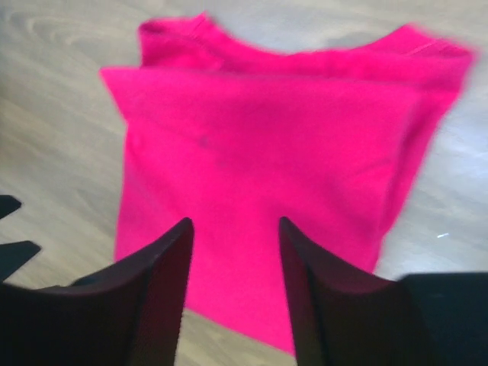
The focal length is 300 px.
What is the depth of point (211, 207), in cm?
24.3
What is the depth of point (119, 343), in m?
0.064
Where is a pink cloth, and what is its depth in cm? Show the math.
Location: (248, 136)
Edge pixels: (103, 69), (398, 213)
Apparent size = √((398 − 103)² + (213 − 69)²) = 328 px
Real size ≈ 23.7 cm
Depth = focal length × real size ÷ apparent size = 300 × 23.7 ÷ 328 = 21.7 cm
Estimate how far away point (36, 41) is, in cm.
30.7
